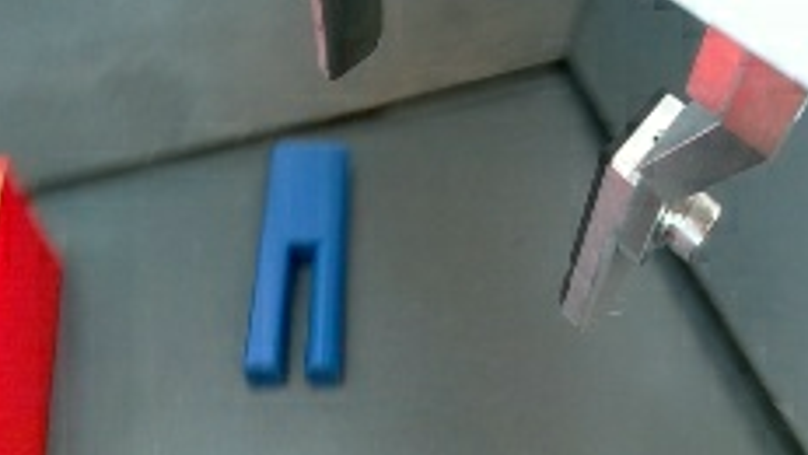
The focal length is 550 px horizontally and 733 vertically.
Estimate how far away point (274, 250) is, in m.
0.252
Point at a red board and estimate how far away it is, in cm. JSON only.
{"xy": [22, 278], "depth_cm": 22.4}
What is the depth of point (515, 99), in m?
0.330
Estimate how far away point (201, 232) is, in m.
0.275
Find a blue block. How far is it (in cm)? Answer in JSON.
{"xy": [306, 204], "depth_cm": 26.5}
